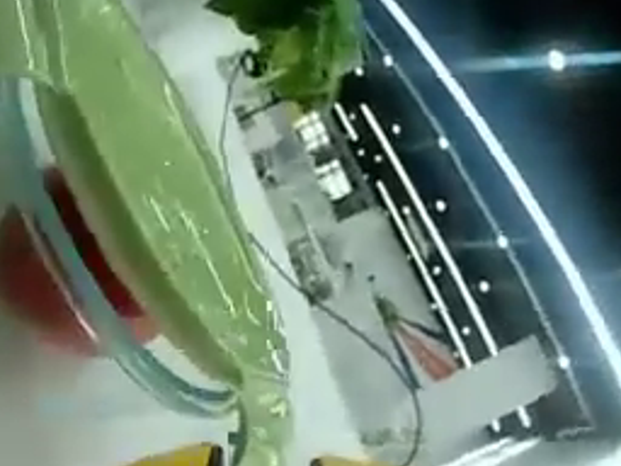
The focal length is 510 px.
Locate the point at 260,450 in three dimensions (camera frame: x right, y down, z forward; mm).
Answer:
(-12, 55, 122)

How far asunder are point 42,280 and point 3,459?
0.067 m

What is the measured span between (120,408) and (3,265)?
0.275 ft

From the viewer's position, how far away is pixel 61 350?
7.27 inches

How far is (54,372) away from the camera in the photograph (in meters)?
0.173

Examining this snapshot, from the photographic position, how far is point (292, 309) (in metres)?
0.885

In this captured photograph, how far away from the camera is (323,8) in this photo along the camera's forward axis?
61.6cm

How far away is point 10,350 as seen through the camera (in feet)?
0.501

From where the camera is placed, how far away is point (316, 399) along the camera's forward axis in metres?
0.713

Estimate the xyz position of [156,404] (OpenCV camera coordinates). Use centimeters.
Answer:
(-7.9, 8.9, 24.7)

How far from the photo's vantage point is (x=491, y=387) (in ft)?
16.229

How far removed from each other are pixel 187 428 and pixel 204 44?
58.1 cm

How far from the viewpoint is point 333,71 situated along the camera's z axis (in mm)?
680

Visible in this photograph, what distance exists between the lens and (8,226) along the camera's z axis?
0.173 meters

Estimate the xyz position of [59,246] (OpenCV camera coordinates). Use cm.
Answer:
(-5.7, 0.3, 10.7)
